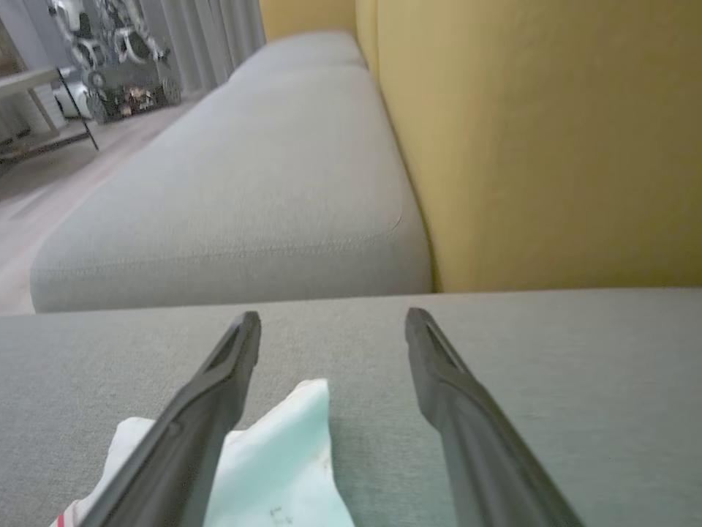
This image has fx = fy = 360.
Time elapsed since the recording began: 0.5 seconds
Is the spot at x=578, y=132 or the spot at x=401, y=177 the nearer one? The spot at x=578, y=132.
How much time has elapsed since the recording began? The elapsed time since the recording began is 0.5 seconds.
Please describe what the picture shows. The picture shows two dark gripper fingers above a pale piece of fabric on grey upholstery, with a yellow backrest to the right and robotic equipment in the background.
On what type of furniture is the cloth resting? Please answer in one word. Sofa
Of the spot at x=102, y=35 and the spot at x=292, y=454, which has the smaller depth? The spot at x=292, y=454.
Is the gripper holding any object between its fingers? The gripper's fingers are open, and it does not appear to be gripping anything.
